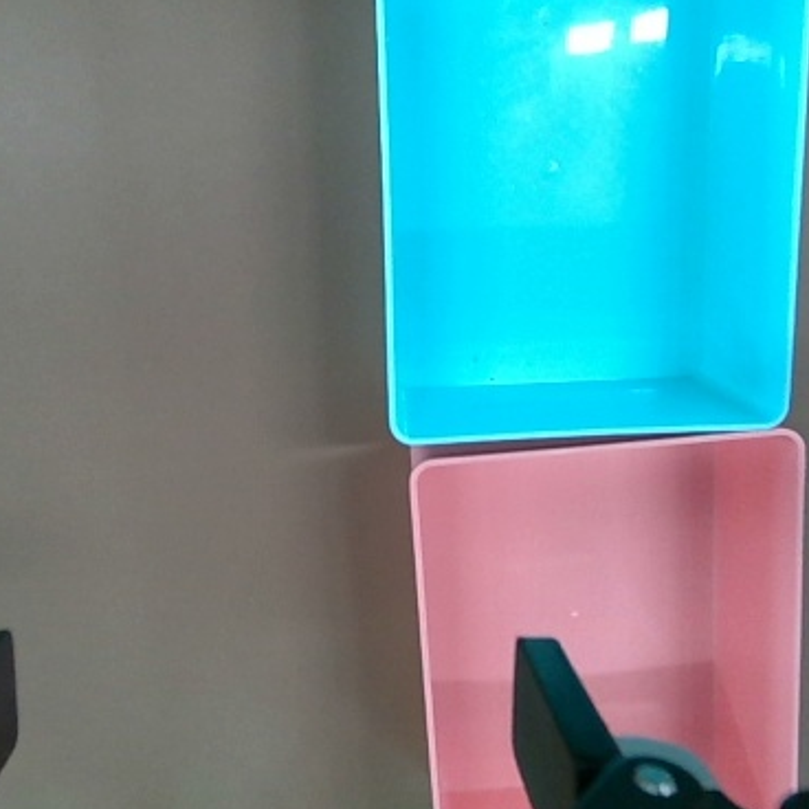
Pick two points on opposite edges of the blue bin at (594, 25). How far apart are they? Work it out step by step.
True size ≈ 25.3 cm
Edge pixels: (383, 156), (803, 143)
Apparent size = sqrt((803 - 383)^2 + (156 - 143)^2) = 420 px
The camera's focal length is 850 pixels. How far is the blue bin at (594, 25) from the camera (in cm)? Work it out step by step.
Depth = focal length * true size / apparent size = 850 * 25.3 / 420 = 51.2 cm
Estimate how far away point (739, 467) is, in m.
0.582
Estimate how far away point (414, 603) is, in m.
0.637
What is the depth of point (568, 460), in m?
0.615
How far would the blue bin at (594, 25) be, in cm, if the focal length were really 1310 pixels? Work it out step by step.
Depth = focal length * true size / apparent size = 1310 * 25.3 / 420 = 78.9 cm
